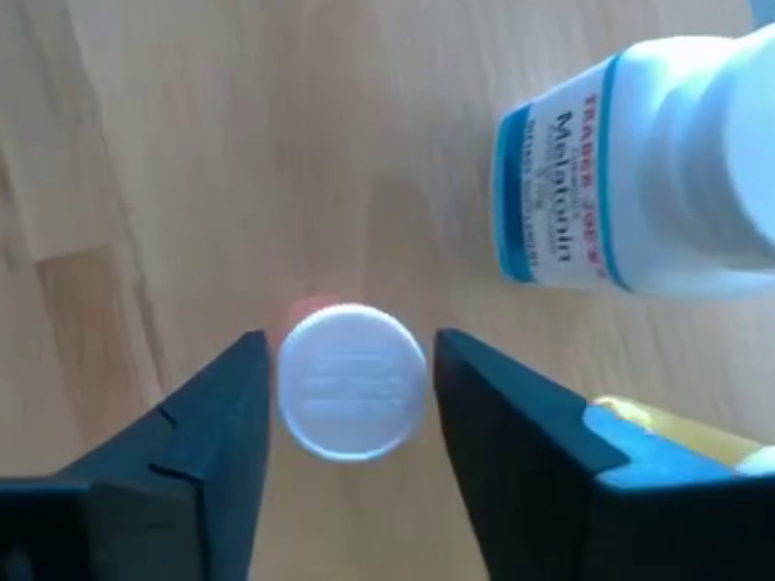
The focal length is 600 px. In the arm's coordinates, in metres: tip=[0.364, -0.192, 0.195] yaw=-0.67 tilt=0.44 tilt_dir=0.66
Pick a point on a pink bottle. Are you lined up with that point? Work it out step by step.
Pink bottle: pixel (347, 378)
Going straight down, the gripper lands at: (360, 355)
Gap right in the picture ≈ -0.003 m
Gap up in the picture ≈ -0.004 m
Picture right, in the arm's axes = (cos(yaw), sin(yaw)) = (cos(-0.67), sin(-0.67)) = (0.784, -0.621)
Picture up, in the arm's axes = (-sin(yaw), cos(yaw)) = (0.621, 0.784)
Move = gap right · picture right + gap up · picture up = -0.003 · (0.784, -0.621) + (-0.004) · (0.621, 0.784) = (-0.005, -0.001) m
New position = tip + move = (0.364, -0.192) + (-0.005, -0.001) = (0.359, -0.193) m
Length of the move = √((-0.005)² + (-0.001)²) = 0.005 m
Lined up (within 0.02 m)? 0.005 < 0.02, so yes
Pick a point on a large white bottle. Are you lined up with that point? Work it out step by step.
Large white bottle: pixel (698, 160)
Going straight down, the gripper lands at: (360, 355)
Gap right in the picture ≈ 0.048 m
Gap up in the picture ≈ 0.031 m
Picture right, in the arm's axes = (cos(yaw), sin(yaw)) = (cos(-0.67), sin(-0.67)) = (0.784, -0.621)
Picture up, in the arm's axes = (-sin(yaw), cos(yaw)) = (0.621, 0.784)
Move = gap right · picture right + gap up · picture up = 0.048 · (0.784, -0.621) + 0.031 · (0.621, 0.784) = (0.057, -0.006) m
New position = tip + move = (0.364, -0.192) + (0.057, -0.006) = (0.421, -0.198) m
Length of the move = √(0.057² + (-0.006)²) = 0.057 m
Lined up (within 0.02 m)? 0.057 ≥ 0.02, so no
